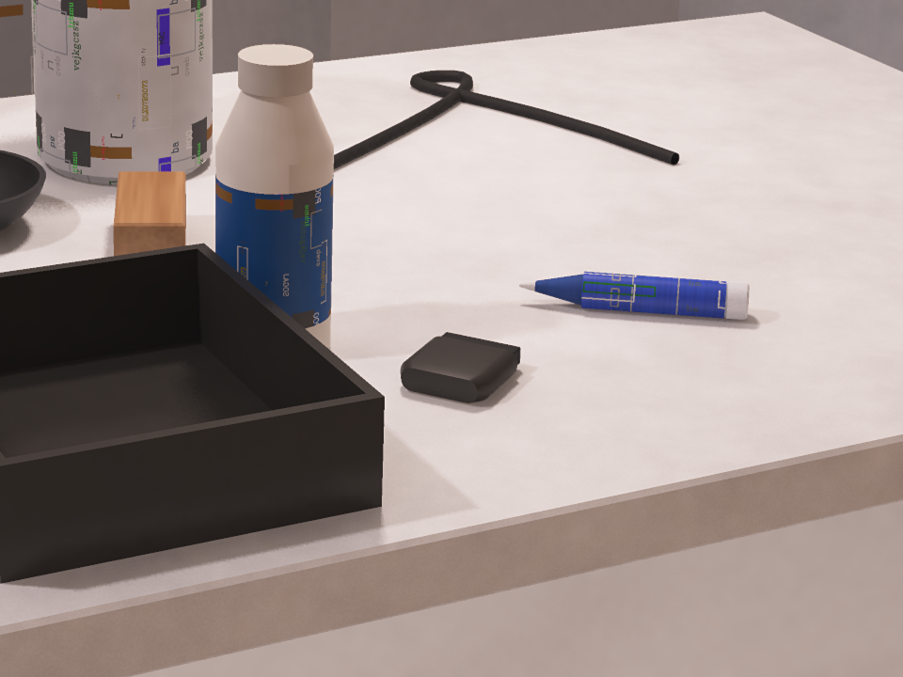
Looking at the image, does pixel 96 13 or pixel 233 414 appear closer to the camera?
pixel 233 414

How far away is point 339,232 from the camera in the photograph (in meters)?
1.156

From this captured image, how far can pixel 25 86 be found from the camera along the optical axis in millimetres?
3466

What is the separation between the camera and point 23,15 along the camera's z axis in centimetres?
342.6

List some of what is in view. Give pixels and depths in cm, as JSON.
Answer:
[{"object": "bottle", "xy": [278, 186], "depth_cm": 97.9}]

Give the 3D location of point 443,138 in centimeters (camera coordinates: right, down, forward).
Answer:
(-0.4, -10.5, 129.2)

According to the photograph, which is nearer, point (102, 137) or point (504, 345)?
point (504, 345)

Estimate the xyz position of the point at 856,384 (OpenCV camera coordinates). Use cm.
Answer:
(16.7, 1.9, 101.2)

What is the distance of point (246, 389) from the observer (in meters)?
0.978

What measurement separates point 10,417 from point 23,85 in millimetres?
2584

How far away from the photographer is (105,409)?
95.6cm

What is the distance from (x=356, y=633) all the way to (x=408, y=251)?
1.188 meters

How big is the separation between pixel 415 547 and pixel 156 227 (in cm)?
27.4

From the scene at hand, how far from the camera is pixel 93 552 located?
33.19 inches

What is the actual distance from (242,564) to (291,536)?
0.027 metres

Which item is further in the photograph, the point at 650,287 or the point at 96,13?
the point at 96,13

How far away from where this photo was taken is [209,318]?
100.6 centimetres

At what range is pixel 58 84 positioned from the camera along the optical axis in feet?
3.904
